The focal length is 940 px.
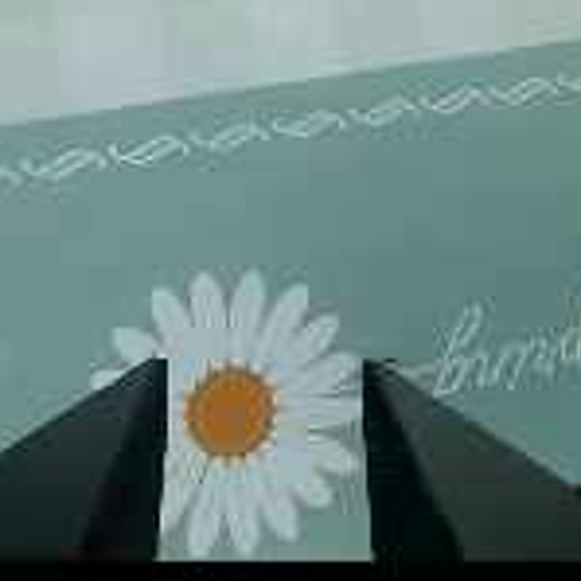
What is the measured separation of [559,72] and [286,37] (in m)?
0.132

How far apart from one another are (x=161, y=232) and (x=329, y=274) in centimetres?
7.5

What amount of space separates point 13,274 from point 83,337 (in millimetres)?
37

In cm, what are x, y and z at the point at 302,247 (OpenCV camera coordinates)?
(0.5, -1.8, 39.8)

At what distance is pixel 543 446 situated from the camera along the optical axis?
440 millimetres

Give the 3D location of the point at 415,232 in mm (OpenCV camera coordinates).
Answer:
(55, -26, 413)

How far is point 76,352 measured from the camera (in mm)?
372

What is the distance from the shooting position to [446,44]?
411mm

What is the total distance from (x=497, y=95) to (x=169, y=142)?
0.496ft

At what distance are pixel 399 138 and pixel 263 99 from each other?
0.064m

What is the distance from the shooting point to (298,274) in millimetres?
398

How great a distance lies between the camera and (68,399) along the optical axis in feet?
1.222

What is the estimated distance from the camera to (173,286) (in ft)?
1.253

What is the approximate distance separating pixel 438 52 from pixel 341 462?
184 millimetres

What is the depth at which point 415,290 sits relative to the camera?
16.36 inches

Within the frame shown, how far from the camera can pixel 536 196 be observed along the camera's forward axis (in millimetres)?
430

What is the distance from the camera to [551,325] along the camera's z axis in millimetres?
437

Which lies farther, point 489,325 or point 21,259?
point 489,325

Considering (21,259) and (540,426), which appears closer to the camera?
(21,259)

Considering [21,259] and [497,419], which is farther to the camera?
[497,419]

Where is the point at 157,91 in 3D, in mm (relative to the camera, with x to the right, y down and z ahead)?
(-53, -80, 374)
